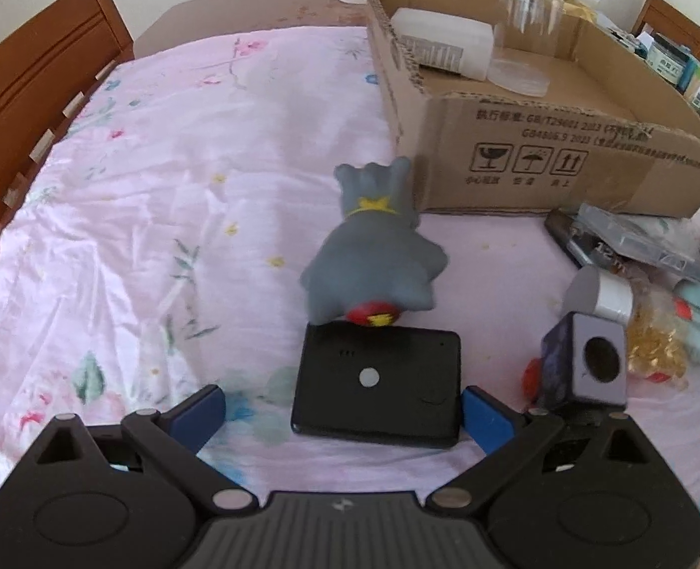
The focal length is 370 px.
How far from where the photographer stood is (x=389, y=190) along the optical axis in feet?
0.52

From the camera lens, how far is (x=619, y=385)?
0.341 ft

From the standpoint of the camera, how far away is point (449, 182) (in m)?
0.18

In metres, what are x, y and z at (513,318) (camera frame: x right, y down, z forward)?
(0.080, 0.016, 0.171)

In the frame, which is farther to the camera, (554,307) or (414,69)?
(554,307)

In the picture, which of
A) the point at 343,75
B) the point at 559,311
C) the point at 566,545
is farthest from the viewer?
the point at 343,75

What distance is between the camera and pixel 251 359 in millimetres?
159

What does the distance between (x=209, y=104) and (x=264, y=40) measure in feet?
0.43

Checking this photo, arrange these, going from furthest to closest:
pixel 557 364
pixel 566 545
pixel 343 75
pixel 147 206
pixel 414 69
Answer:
1. pixel 343 75
2. pixel 147 206
3. pixel 414 69
4. pixel 557 364
5. pixel 566 545

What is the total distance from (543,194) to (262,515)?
207 mm

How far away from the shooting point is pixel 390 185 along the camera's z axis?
160 mm

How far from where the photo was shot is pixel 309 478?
134 millimetres

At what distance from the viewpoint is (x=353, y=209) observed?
0.16 metres

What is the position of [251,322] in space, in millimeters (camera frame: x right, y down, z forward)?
(-45, 17, 167)

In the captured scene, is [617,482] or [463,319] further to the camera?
[463,319]

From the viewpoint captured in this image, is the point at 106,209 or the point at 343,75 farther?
the point at 343,75

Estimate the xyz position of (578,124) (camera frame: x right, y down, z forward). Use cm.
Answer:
(11.1, -7.9, 14.6)

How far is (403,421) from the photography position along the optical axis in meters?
0.14

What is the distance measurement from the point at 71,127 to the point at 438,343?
38.2 centimetres

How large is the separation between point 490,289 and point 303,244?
0.320ft

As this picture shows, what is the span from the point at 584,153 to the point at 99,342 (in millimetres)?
272

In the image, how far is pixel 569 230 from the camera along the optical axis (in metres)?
0.19

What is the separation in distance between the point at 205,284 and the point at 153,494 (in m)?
0.13
